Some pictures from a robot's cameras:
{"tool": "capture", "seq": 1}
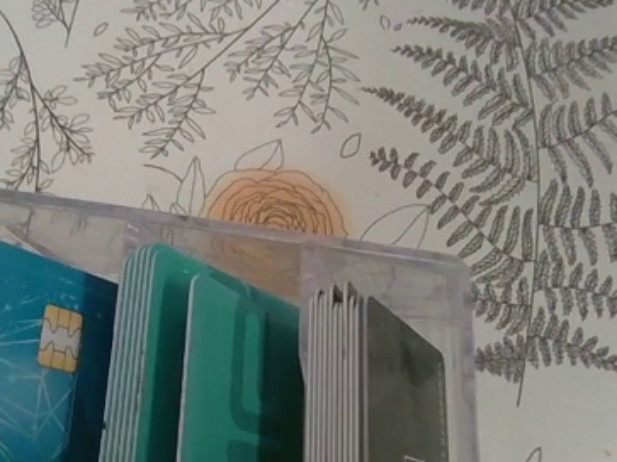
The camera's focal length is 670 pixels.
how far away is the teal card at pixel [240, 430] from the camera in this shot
Approx. 11.6 cm
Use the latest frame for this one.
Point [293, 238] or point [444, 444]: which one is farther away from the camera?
Point [293, 238]
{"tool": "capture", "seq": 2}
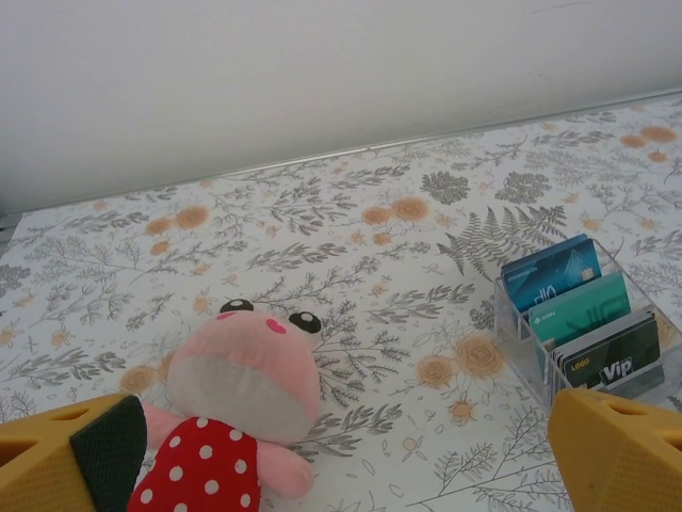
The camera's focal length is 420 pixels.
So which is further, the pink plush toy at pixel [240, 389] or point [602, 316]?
Point [602, 316]
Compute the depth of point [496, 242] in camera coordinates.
Approx. 44.3 cm
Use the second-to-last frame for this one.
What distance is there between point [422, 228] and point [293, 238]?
Approx. 3.9 cm
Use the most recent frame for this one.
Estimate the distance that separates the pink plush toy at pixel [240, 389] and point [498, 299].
Approx. 20.9 cm
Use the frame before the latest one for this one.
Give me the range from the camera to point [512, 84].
Approx. 21.7 cm
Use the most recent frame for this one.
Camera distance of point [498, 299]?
Approx. 33.6 cm
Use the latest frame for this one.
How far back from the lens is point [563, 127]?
Approx. 57.6 cm
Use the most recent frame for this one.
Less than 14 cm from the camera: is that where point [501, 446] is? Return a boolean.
False
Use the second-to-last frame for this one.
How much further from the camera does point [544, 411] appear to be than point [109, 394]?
Approx. 7.2 cm
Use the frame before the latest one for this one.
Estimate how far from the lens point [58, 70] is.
Approx. 19.4 cm
